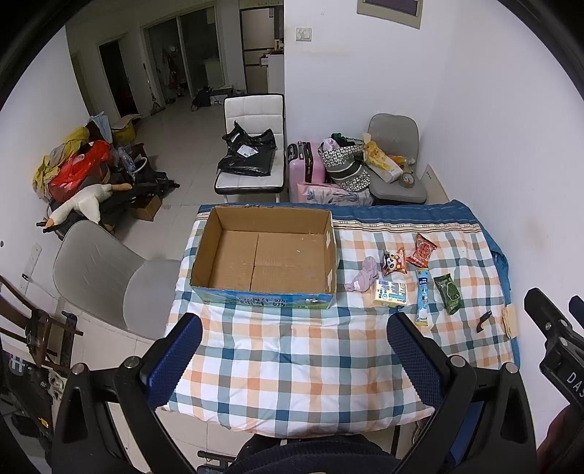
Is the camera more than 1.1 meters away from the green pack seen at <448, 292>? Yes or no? No.
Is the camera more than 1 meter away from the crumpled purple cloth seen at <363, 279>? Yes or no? No.
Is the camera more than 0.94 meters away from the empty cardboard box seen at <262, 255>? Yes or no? No.
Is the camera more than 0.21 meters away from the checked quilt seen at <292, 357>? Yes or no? Yes.
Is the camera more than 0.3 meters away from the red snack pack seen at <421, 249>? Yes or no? Yes.
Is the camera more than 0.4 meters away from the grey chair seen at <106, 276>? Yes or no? Yes.
